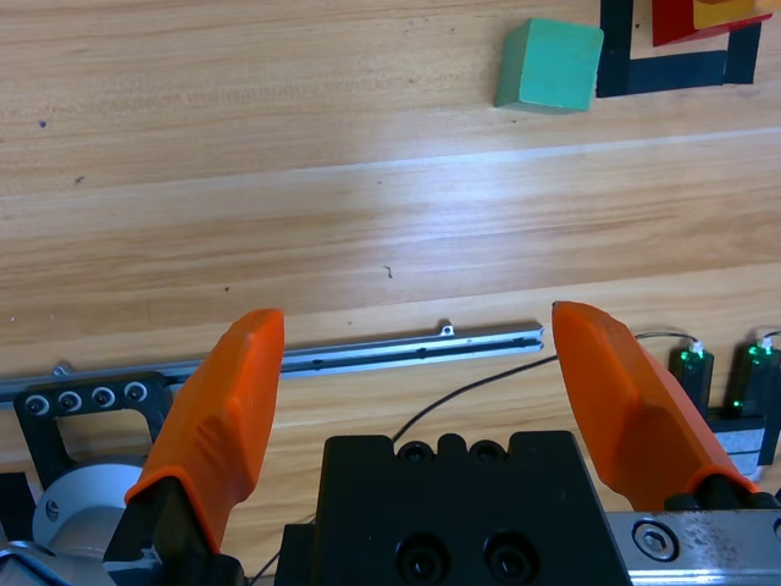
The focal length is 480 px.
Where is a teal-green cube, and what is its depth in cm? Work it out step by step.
Location: (552, 55)
Endpoints: (502, 60), (596, 74)
Size in the image = sqrt((596 - 502)**2 + (74 - 60)**2) = 95 px
True size ~ 5.3 cm
Depth = focal length * true size / size in the image = 480 * 5.3 / 95 = 26.8 cm
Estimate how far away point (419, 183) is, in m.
0.299
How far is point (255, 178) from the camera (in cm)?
28.9
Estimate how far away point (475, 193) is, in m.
0.303
